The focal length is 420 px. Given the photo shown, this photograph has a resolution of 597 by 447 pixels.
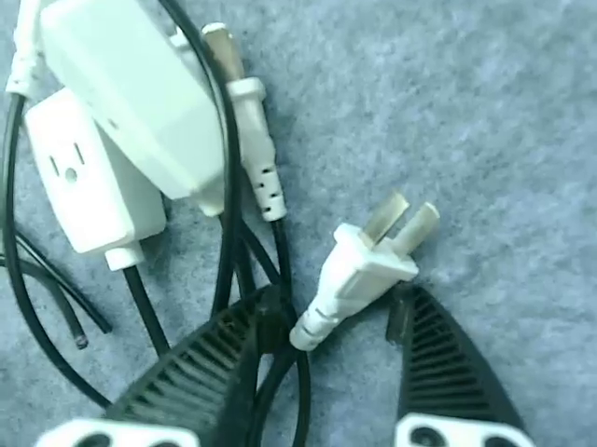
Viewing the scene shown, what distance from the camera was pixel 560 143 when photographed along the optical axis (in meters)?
0.102

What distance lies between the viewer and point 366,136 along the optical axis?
117 millimetres

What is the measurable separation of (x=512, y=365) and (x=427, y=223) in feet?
0.152

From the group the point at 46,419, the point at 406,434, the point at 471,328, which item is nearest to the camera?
the point at 406,434

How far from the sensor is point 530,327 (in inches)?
4.41

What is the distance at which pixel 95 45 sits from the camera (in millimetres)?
101

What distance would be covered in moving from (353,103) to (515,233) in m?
0.055

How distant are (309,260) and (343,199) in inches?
0.87

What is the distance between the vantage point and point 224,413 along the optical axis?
0.083m

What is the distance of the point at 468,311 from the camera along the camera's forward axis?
116 millimetres

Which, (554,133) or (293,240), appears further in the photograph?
(293,240)

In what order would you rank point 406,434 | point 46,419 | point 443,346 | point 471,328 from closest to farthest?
point 406,434 → point 443,346 → point 471,328 → point 46,419

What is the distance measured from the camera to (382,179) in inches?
4.62

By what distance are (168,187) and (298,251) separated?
42 mm

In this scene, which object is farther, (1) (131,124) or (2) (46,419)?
(2) (46,419)

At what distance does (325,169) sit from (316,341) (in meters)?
0.049

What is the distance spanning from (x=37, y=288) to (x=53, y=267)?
16 mm

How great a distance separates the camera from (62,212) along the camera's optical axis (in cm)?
13.4

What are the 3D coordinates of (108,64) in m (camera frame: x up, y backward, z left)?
(0.039, -0.102, 0.048)

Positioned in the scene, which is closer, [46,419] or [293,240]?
[293,240]

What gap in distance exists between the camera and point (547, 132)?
0.102 m

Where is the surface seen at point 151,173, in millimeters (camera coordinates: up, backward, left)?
(14, -114, 43)

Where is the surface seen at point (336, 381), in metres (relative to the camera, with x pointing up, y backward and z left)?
(-0.050, -0.133, -0.009)
